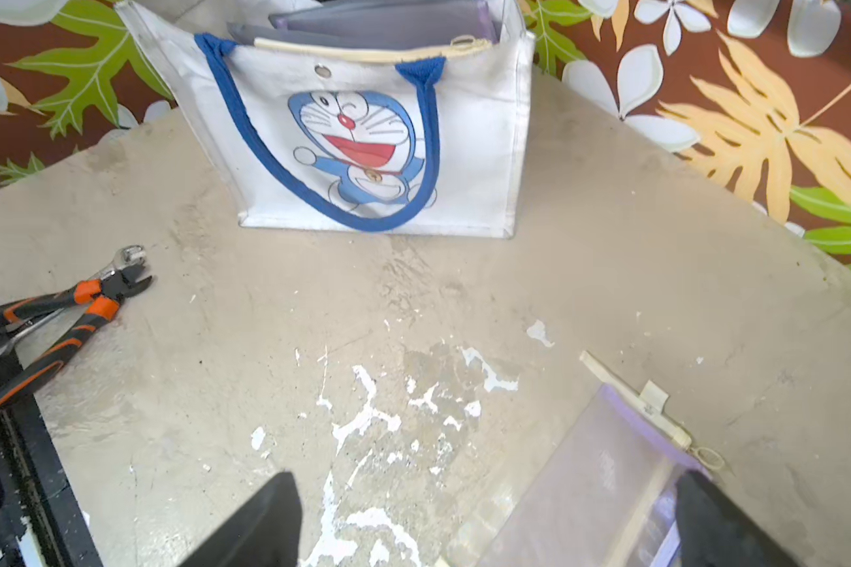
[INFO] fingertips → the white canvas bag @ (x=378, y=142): 0.36 m
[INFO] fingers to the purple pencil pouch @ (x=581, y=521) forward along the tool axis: 0.17 m
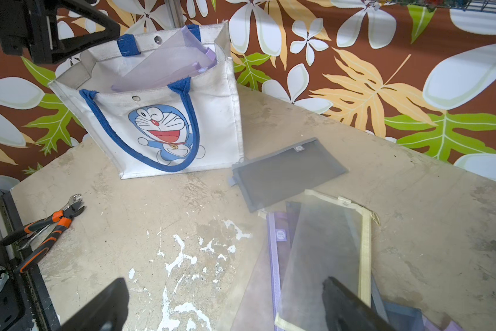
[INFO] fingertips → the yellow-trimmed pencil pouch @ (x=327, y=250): 0.28 m
